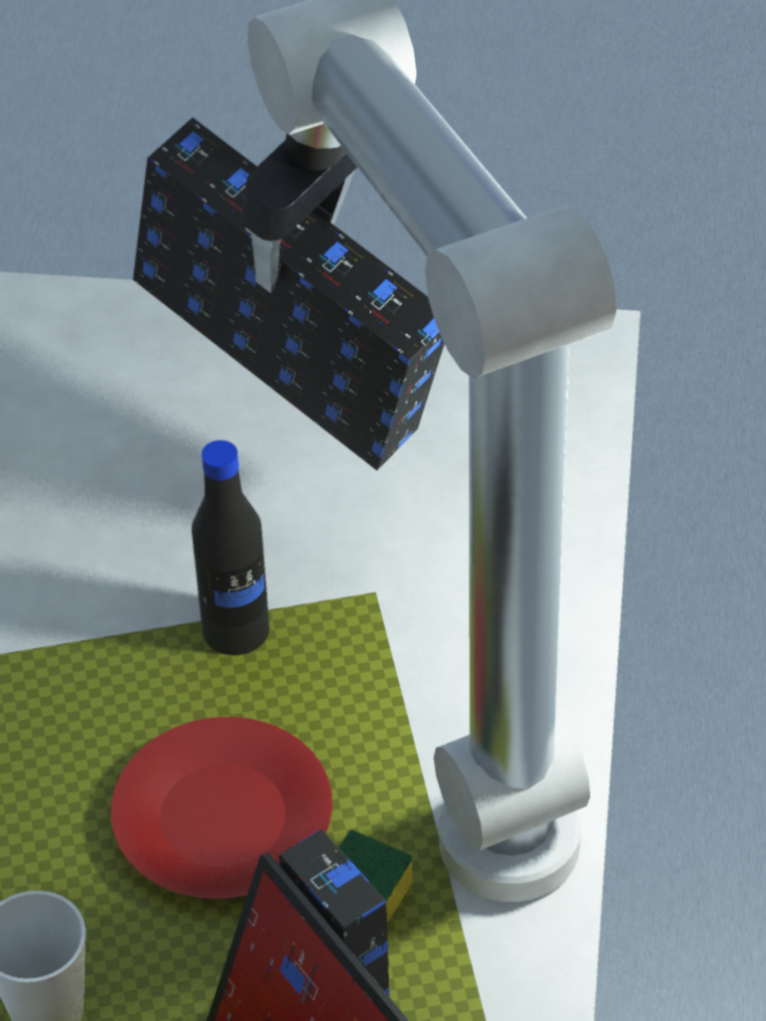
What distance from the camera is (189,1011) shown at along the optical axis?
2217mm

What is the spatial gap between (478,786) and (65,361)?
732 millimetres

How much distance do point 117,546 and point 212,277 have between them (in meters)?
0.304

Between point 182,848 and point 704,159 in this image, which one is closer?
point 182,848

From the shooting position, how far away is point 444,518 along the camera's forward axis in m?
2.557

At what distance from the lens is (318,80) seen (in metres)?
2.012

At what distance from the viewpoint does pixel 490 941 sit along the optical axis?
88.78 inches

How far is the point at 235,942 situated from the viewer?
2.140m

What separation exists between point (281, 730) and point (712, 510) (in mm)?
1268

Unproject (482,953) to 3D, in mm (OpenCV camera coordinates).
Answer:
(80, 358, 2248)

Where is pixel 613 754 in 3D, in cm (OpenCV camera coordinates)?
(27.2, 28.7, 327.7)

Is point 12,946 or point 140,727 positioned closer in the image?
point 12,946

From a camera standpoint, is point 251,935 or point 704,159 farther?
point 704,159

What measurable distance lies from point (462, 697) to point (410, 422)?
244 millimetres

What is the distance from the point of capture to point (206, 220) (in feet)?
7.581

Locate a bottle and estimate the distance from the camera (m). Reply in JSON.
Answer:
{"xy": [228, 557], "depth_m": 2.356}

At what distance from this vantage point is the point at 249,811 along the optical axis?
2.339m

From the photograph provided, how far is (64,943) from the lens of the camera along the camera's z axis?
7.204ft
